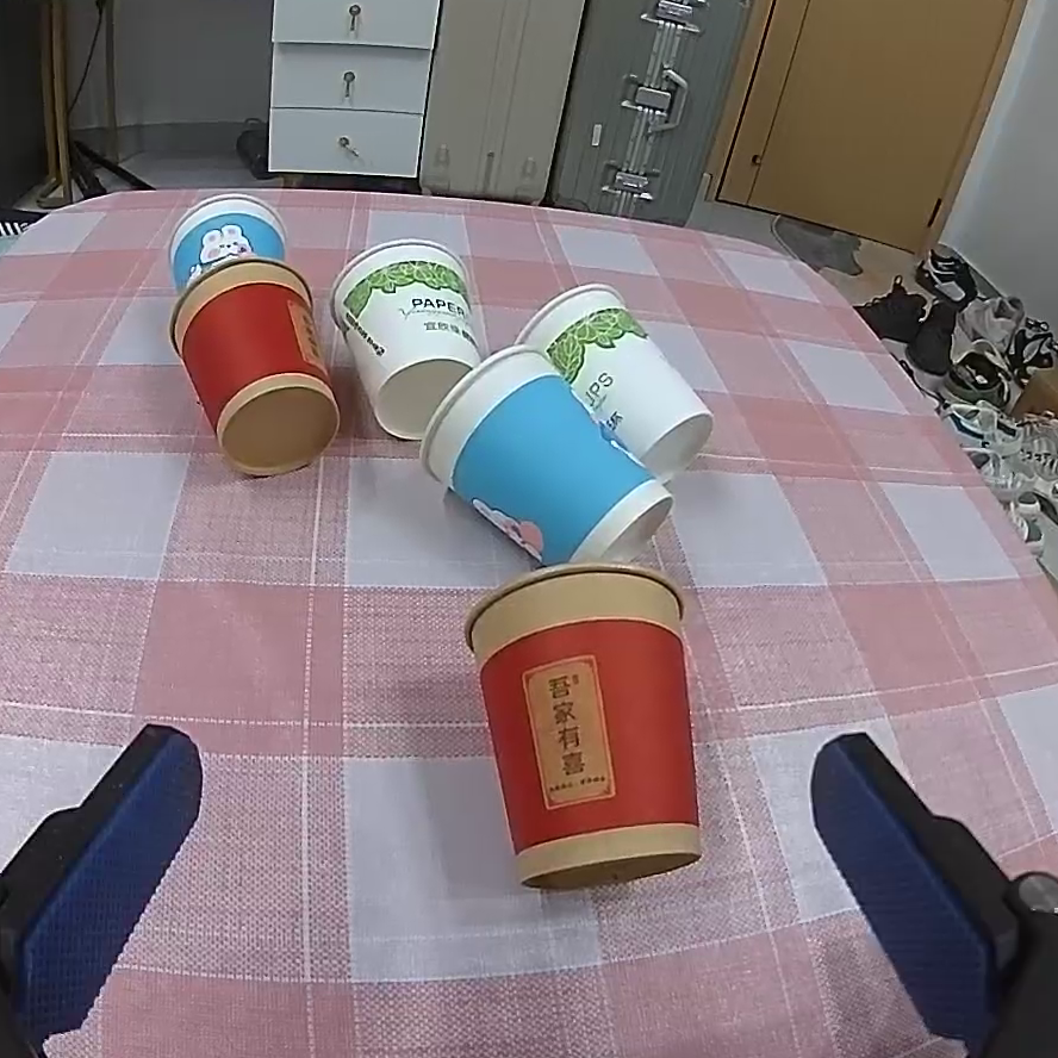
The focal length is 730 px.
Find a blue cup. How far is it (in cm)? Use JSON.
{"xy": [512, 442], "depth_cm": 27.4}
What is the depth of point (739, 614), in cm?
30.7
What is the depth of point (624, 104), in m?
1.404
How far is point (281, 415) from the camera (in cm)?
29.4
